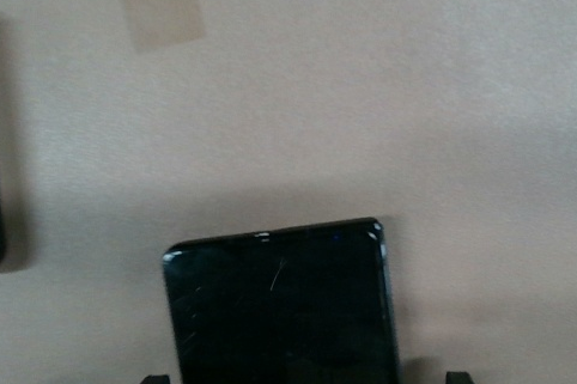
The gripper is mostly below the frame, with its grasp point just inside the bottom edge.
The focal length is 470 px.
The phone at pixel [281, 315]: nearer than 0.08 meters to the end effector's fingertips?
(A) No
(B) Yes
B

